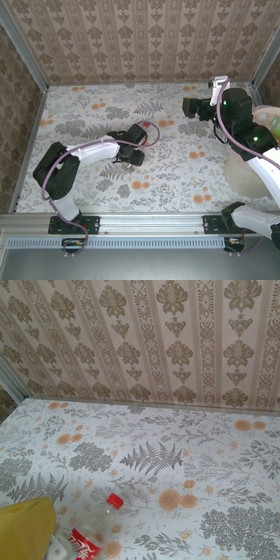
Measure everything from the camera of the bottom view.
How far left or right of the fingertips is the red label at pixel x=84, y=543?
left: 137 mm
Measured only along the gripper's pointing direction, how far away from the fingertips is the red label at pixel x=84, y=543?
192 mm
Up or down, going by the wrist camera, to point the end effector at the red label at pixel x=84, y=543?
down
